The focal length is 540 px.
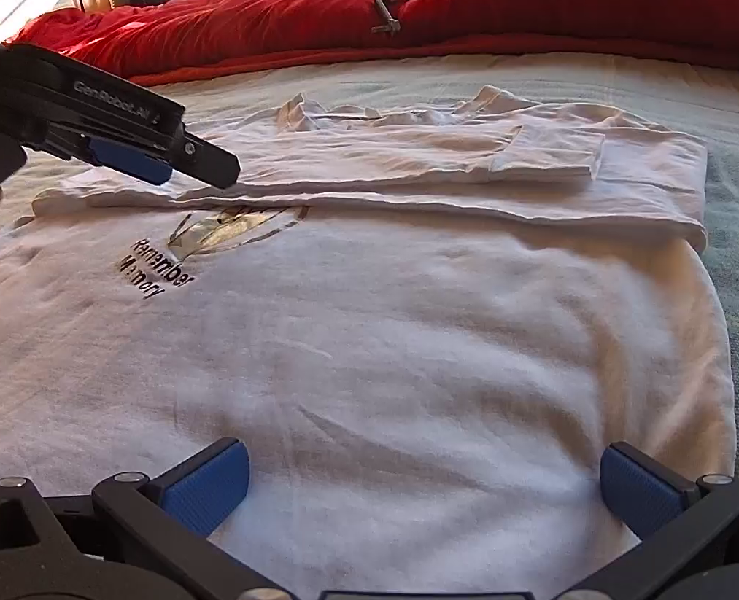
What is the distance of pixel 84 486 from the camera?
0.152 meters

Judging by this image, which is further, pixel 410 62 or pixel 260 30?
pixel 260 30

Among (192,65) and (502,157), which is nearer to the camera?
(502,157)

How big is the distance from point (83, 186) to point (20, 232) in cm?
6.2

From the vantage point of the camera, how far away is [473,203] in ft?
0.824

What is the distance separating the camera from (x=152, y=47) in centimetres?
87.1

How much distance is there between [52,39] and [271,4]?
68.8 cm

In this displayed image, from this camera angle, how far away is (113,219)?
12.81 inches

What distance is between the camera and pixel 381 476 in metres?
0.142

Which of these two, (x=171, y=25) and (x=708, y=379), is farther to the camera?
(x=171, y=25)

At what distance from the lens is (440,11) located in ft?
2.140

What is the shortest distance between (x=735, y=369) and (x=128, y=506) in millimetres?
180

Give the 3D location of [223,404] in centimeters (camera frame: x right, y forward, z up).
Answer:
(-4.9, 17.4, -3.4)

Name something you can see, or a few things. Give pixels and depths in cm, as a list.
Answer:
- white shirt [372,344]: 18.5 cm
- heaped red duvet [591,9]: 57.7 cm

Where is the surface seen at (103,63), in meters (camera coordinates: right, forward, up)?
(-0.542, 0.925, 0.473)

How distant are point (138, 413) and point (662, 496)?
16.3cm

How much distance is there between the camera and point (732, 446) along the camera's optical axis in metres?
0.124

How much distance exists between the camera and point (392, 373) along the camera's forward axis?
0.565 ft
